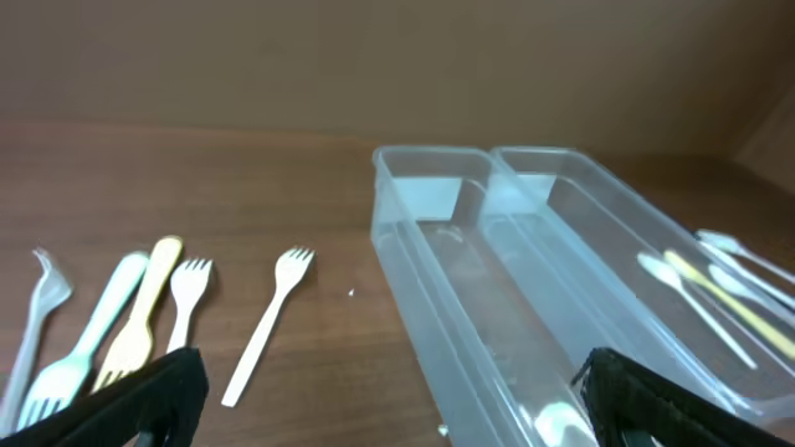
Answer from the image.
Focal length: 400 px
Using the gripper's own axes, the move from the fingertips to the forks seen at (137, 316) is 19 cm to the left, 12 cm down and 17 cm forward.
